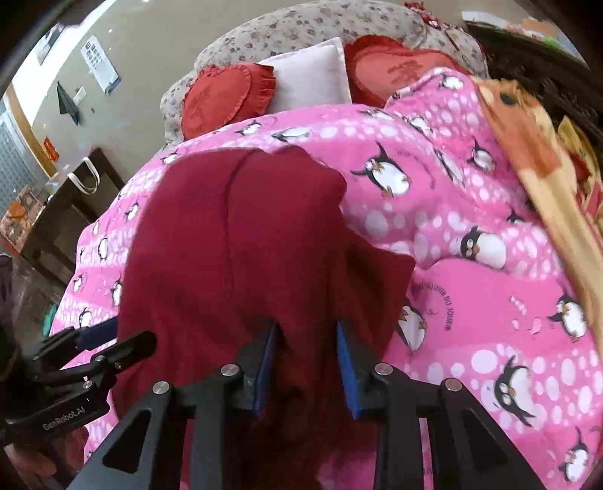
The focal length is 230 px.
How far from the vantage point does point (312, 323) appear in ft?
0.366

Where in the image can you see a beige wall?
(151, 57)

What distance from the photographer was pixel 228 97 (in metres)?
0.503

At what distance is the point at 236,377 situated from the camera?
0.232ft

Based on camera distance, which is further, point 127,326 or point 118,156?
point 118,156

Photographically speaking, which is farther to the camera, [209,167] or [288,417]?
[209,167]

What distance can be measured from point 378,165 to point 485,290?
5.45 inches

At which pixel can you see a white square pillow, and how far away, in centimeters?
(312,75), 49.9 centimeters

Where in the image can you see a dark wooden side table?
(61, 208)

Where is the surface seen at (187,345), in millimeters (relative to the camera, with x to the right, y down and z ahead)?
(-74, 50, 130)

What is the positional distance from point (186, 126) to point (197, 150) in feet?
1.418

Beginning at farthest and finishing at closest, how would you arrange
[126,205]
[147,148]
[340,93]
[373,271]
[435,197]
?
[147,148] > [340,93] > [126,205] > [435,197] > [373,271]

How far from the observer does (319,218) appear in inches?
4.77

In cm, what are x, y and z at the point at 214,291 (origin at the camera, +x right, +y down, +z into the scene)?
(-5.1, 1.4, 12.6)

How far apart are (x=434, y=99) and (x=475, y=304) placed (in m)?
0.316

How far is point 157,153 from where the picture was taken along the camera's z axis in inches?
32.35

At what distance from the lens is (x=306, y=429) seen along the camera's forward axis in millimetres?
99

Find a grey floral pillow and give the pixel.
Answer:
[302, 30]

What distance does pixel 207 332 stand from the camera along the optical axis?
0.128 meters

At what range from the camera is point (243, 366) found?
0.258 ft

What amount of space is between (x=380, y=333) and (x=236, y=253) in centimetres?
9.6
